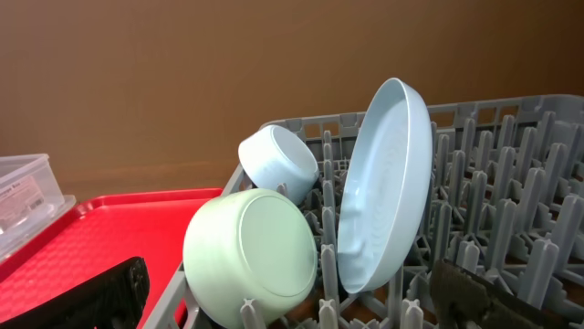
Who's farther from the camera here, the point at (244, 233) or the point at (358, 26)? the point at (358, 26)
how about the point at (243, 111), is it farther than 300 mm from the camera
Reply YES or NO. YES
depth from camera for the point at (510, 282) approximately 275 mm
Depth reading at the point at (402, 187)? approximately 182 mm
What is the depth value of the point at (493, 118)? approximately 482 mm
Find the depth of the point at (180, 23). approximately 544 mm
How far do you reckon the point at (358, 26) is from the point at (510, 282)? approximately 438 mm
